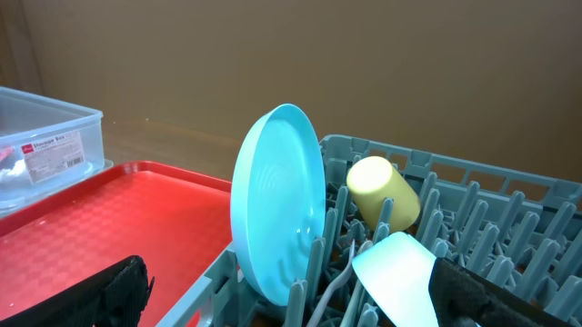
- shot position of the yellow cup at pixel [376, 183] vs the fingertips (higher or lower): higher
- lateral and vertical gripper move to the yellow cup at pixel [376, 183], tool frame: right: 3.9 in; down: 3.4 in
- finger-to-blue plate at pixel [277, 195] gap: 8.1 in
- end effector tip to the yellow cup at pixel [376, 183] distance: 10.2 in
